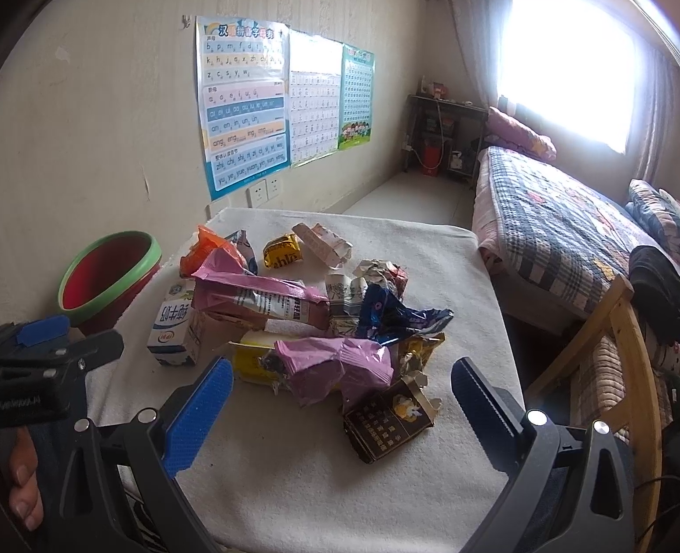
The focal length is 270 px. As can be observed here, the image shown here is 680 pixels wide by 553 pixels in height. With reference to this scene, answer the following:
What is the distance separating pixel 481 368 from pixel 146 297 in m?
0.466

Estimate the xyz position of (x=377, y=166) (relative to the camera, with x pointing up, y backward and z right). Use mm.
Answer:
(783, -1802, 263)

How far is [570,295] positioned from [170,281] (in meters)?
0.703

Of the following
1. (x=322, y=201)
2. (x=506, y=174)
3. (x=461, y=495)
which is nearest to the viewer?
(x=461, y=495)

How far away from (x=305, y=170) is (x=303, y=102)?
12.09 inches

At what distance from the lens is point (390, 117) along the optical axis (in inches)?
67.48

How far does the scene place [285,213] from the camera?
0.541 meters

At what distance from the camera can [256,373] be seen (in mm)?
226

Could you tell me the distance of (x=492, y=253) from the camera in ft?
1.402

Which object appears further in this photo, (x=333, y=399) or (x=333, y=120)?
(x=333, y=120)

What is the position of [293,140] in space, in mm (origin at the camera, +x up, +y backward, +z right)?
(544, -974, -185)

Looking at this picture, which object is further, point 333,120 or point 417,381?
point 333,120

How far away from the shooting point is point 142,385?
226 millimetres

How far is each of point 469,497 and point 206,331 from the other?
33.7cm

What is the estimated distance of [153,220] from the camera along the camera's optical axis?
58.2cm

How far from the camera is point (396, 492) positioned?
16.9 cm

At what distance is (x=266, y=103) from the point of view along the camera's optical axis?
76.6 cm

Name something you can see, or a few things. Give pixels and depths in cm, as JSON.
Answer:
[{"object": "dark box", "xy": [389, 425], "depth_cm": 20.0}]
